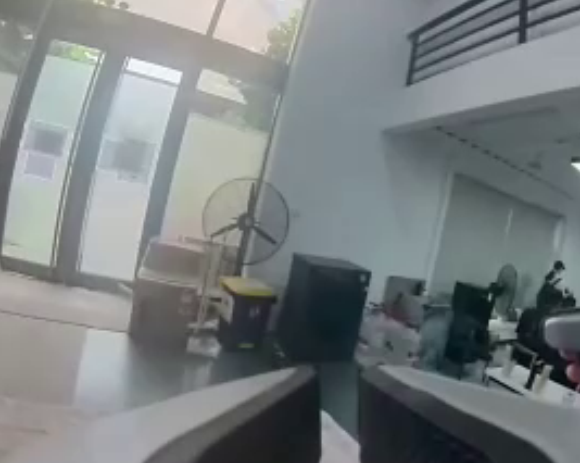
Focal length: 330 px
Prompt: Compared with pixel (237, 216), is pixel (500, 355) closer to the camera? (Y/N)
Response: N

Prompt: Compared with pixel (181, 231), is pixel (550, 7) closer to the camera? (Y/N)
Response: Y

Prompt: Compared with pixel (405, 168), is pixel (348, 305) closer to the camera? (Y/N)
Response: Y

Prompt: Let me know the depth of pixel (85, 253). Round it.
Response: 3.3 meters

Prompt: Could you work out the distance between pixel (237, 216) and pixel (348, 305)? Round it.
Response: 1.3 meters

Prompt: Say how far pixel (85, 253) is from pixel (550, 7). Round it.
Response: 5.1 meters

